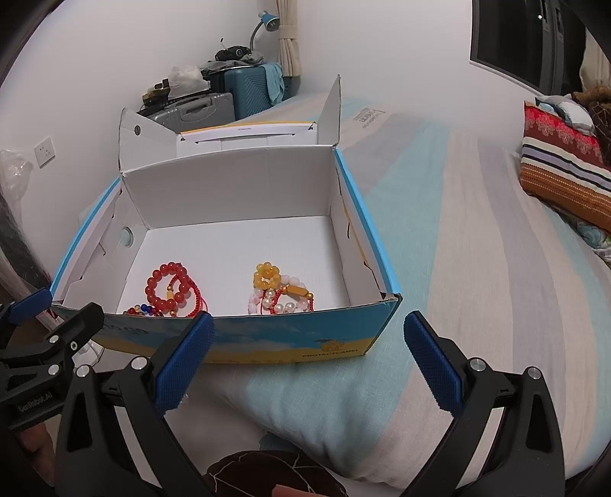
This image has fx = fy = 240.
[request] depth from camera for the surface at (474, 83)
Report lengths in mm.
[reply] 740 mm.
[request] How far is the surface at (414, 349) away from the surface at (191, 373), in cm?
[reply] 9.7 cm.
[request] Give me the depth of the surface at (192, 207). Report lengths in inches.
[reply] 13.1 in.
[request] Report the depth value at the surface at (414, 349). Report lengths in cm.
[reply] 9.2 cm.
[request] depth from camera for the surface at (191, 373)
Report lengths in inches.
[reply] 3.0 in.
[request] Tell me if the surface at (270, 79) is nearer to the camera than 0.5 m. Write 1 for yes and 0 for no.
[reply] 0
